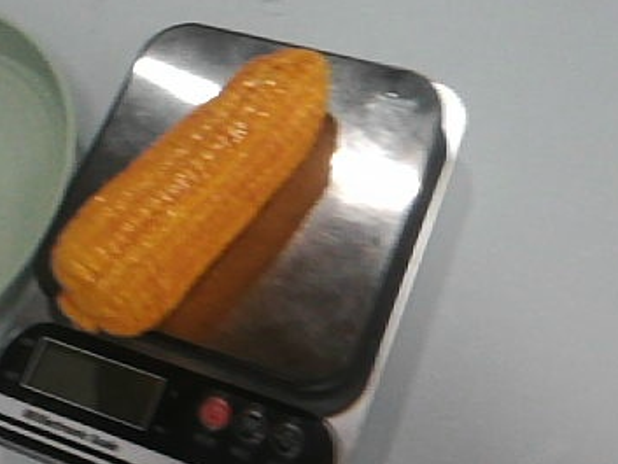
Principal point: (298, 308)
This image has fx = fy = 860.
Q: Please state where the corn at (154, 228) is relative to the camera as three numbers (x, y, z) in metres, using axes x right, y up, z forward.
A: (-0.050, 0.028, 0.295)
